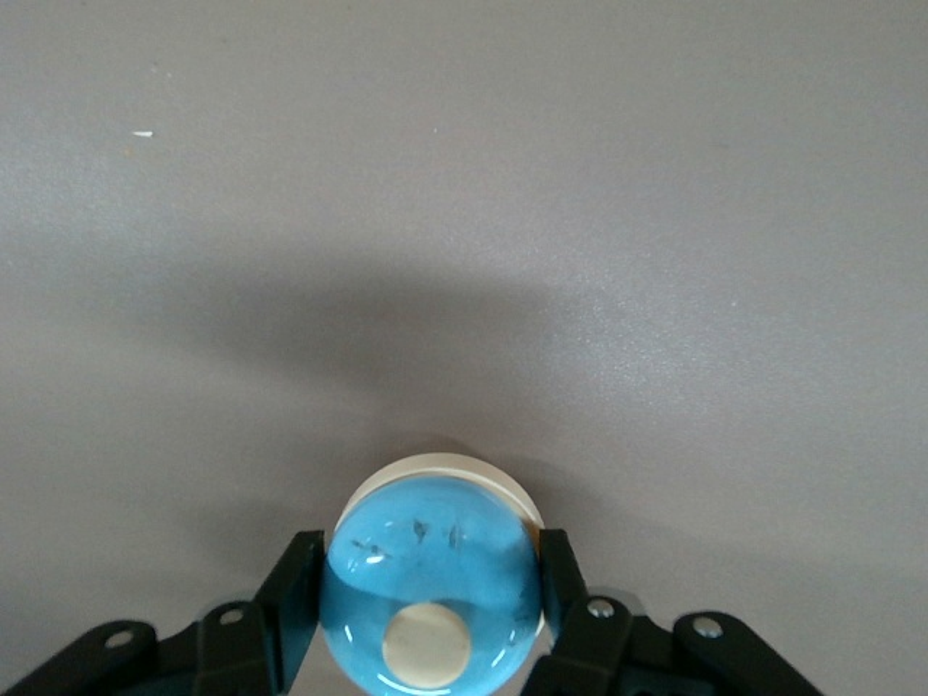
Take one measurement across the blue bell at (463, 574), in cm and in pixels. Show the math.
Real size ~ 5.3 cm
Edge pixels: (324, 574), (540, 574)
Size in pixels = 540 - 324 = 216 px
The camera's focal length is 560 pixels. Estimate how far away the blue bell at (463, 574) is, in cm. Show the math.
Depth = focal length * real size / size in pixels = 560 * 5.3 / 216 = 13.7 cm
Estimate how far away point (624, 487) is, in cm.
18.3
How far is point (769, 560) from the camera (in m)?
0.183
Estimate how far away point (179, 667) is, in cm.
10.4
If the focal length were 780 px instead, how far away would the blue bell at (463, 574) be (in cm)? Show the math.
Depth = focal length * real size / size in pixels = 780 * 5.3 / 216 = 19.1 cm
